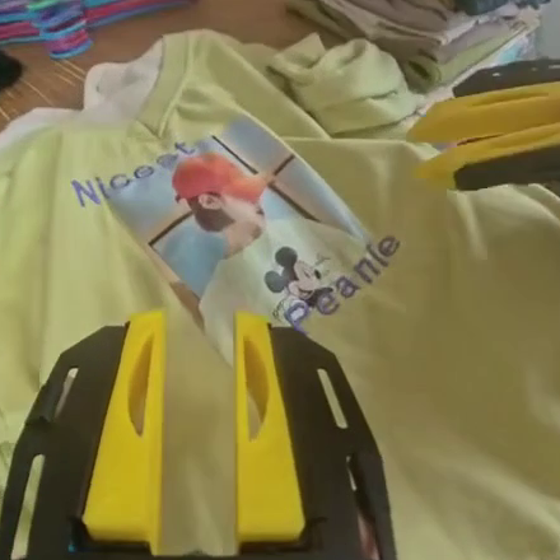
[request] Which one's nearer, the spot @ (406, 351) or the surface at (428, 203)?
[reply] the spot @ (406, 351)
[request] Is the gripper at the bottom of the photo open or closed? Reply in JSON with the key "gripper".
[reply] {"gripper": "open"}
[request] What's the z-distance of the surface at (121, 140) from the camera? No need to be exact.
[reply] around 12 in
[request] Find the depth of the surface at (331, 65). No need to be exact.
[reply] around 14 in
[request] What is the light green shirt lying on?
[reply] a brown wooden surface
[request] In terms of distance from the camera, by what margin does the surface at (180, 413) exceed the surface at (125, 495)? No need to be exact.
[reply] around 5 in
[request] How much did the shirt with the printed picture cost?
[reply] The photo doesn't show what the shirt cost, so I can't tell.
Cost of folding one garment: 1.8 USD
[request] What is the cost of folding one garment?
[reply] Folding one garment costs 1.8 USD.
